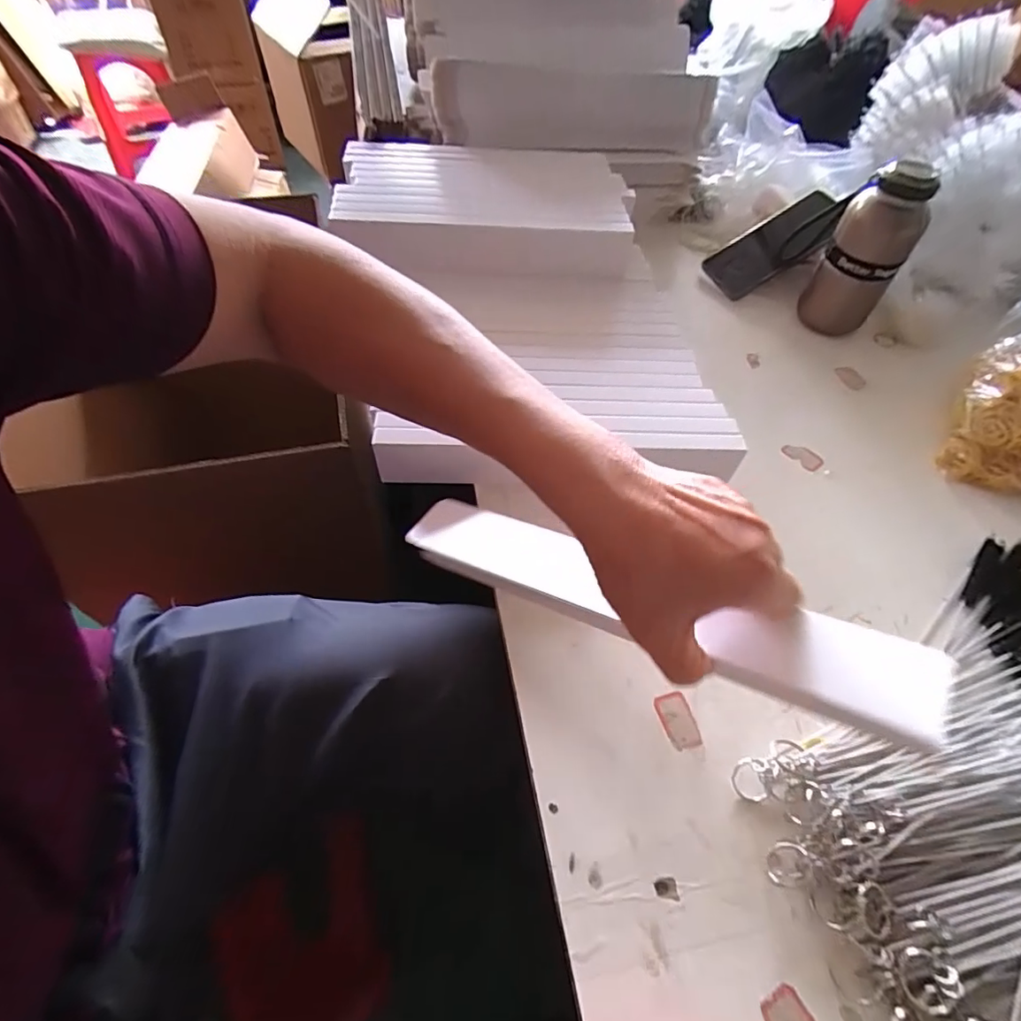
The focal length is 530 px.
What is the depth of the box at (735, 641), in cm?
33.9
